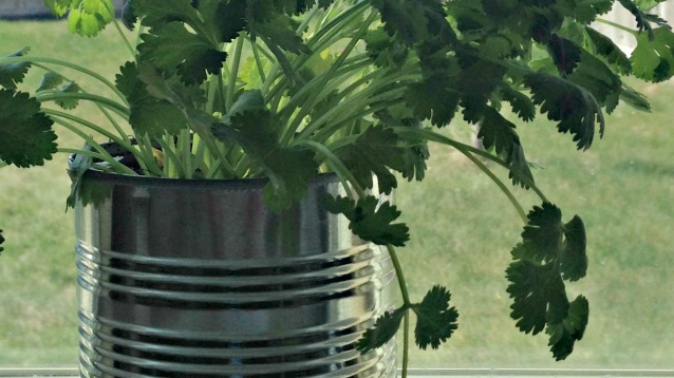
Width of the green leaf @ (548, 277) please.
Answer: 0.022 meters
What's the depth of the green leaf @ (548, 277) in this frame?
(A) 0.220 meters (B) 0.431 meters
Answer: (B)
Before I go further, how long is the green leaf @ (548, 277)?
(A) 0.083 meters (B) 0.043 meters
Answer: (B)
